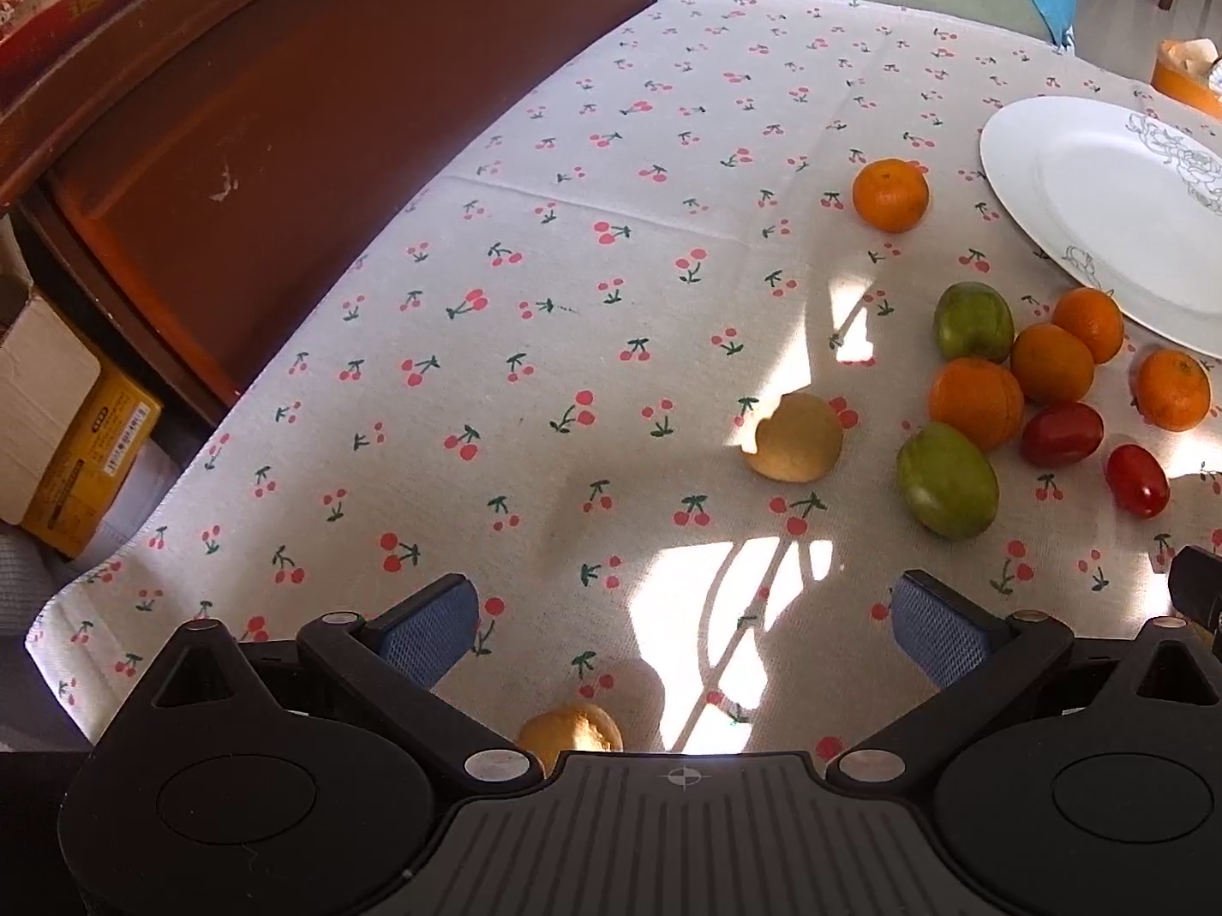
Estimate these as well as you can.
Input: Between saying the dark wooden cabinet @ x=300, y=56 is on the photo's right and saying it is on the photo's left, which is accurate, the first or the second?
Output: the second
Input: Hit the dark wooden cabinet @ x=300, y=56 from its left side, as seen in the image: would it move toward the picture's middle?
Output: yes
